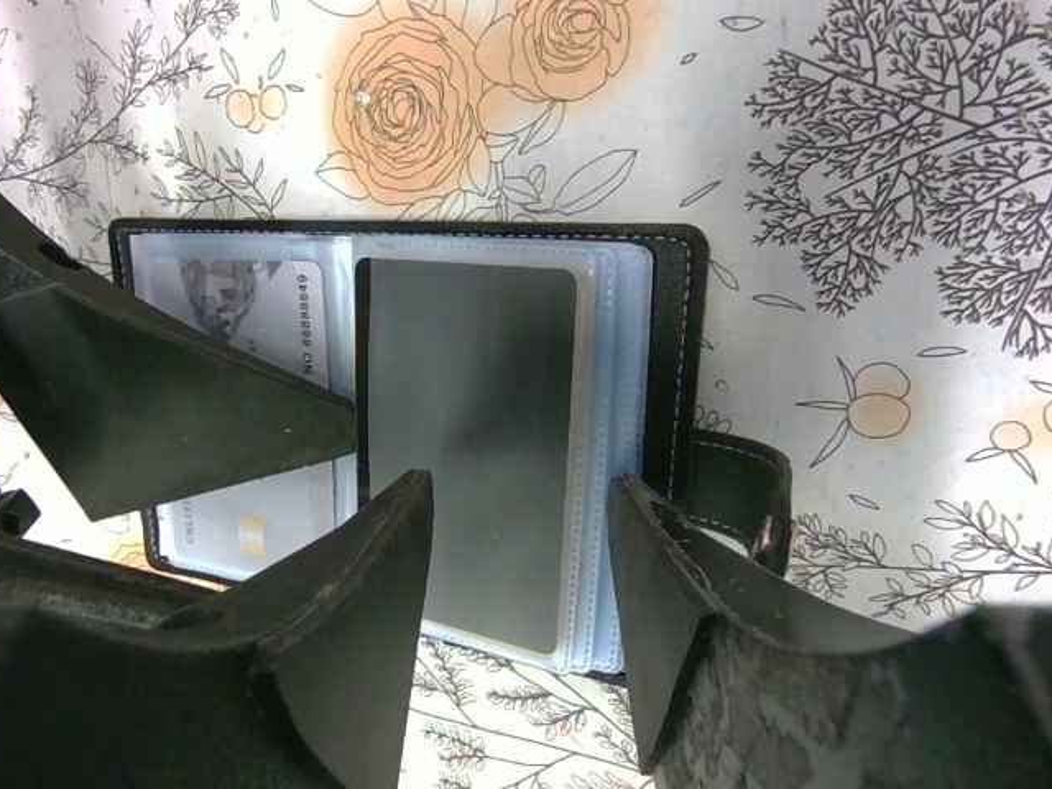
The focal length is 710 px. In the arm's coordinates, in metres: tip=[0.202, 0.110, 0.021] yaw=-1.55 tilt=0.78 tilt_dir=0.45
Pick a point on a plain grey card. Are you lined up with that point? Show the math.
Plain grey card: at (470, 324)
Where the gripper would land if lowered straight down: (534, 479)
Error right in the picture ~ -0.014 m
Error up in the picture ~ 0.033 m
Picture right, in the arm's axes = (cos(yaw), sin(yaw)) = (cos(-1.55), sin(-1.55)) = (0.021, -1.000)
Picture up, in the arm's axes = (-sin(yaw), cos(yaw)) = (1.000, 0.021)
Move = error right * picture right + error up * picture up = -0.014 * (0.021, -1.000) + 0.033 * (1.000, 0.021) = (0.033, 0.015) m
Goal = tip + move = (0.202, 0.110) + (0.033, 0.015) = (0.235, 0.125) m
Distance to move = sqrt(0.033**2 + 0.015**2) = 0.036 m
Lined up (within 0.02 m)? 0.036 >= 0.02, so no
